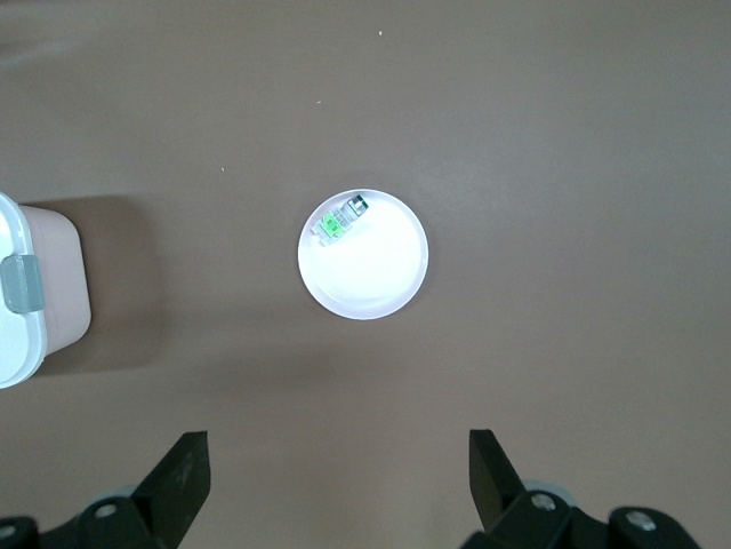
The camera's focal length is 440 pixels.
The white plate width (metres)? Tell me briefly.
The width across the white plate works out to 0.186 m.
